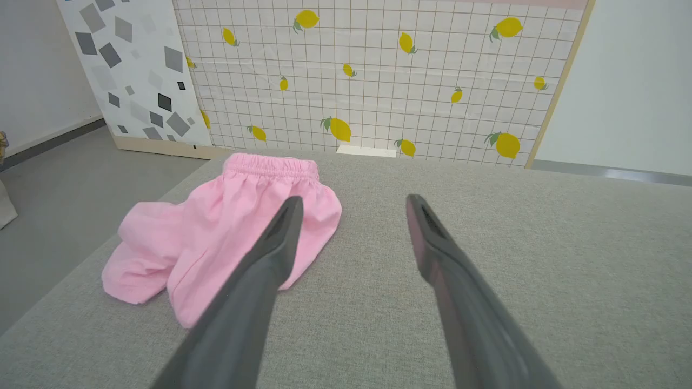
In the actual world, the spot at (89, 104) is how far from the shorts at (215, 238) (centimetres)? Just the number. 190.5
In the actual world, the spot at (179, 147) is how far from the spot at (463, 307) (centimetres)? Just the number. 137.8
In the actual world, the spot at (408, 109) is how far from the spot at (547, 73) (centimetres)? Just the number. 41.1
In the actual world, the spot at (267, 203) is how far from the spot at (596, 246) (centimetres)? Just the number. 35.2
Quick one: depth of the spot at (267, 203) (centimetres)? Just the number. 23.4
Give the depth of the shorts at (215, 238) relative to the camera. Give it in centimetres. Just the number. 20.7
